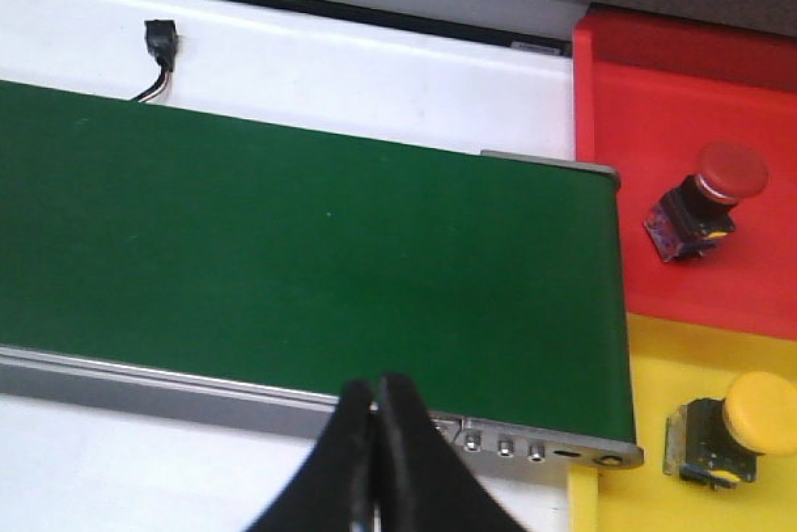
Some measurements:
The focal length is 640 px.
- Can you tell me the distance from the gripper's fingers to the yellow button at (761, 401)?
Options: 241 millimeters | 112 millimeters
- 241 millimeters
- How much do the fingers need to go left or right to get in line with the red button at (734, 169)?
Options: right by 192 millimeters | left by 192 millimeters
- right by 192 millimeters
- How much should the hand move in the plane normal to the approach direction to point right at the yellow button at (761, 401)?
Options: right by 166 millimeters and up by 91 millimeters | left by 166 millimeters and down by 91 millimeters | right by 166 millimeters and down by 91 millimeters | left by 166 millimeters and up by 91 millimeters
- right by 166 millimeters and down by 91 millimeters
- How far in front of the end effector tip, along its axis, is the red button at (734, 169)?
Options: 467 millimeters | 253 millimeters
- 253 millimeters
